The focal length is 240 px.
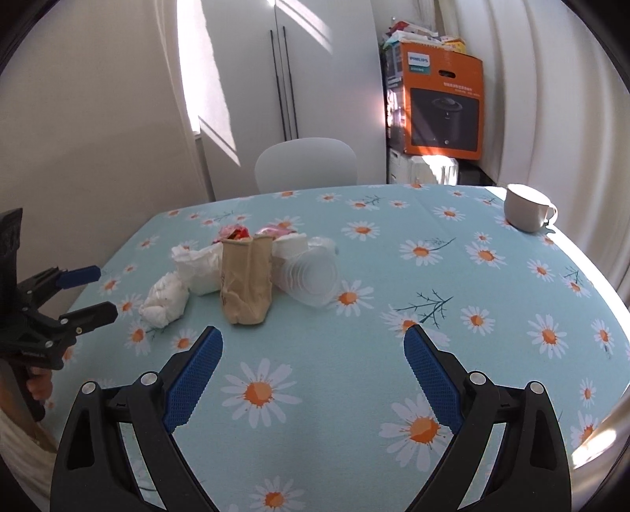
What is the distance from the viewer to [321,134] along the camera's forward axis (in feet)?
3.64

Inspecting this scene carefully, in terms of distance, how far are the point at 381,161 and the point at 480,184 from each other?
1.890 ft

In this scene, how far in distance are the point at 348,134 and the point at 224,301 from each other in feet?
3.81

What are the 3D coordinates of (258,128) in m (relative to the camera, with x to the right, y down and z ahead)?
(-0.265, -0.692, 1.094)

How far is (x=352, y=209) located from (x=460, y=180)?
38.20 inches

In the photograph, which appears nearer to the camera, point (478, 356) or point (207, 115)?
point (478, 356)

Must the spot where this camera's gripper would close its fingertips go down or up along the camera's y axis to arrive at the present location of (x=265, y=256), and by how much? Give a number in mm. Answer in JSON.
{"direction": "up", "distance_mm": 43}

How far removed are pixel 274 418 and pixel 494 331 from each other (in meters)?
0.22

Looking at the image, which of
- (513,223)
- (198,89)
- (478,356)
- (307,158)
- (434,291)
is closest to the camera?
(478,356)

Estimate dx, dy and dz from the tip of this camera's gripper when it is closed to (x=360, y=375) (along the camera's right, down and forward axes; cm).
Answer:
(4.0, 5.5, 5.1)

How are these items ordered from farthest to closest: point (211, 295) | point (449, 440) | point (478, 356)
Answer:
point (211, 295)
point (478, 356)
point (449, 440)

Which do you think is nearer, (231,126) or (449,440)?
(449,440)

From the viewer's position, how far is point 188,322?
24.3 cm

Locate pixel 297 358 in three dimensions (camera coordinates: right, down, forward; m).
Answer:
(-0.010, 0.084, 0.200)

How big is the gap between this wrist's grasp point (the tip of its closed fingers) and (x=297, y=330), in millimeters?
101

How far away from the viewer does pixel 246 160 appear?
47.07 inches

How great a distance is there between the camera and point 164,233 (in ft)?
1.49

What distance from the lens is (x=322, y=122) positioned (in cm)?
107.2

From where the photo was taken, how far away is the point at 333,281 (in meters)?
0.24

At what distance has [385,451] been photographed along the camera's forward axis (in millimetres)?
124

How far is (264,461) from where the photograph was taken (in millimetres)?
126

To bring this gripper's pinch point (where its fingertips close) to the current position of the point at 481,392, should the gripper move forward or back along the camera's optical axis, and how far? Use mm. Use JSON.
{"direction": "back", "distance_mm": 73}

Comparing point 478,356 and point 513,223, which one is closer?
point 478,356

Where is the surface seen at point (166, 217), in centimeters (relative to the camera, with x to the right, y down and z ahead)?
(-36.3, -11.3, 53.2)

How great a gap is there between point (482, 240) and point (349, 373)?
0.30 m

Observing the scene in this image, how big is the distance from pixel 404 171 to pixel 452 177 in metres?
0.23

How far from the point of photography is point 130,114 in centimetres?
42.4
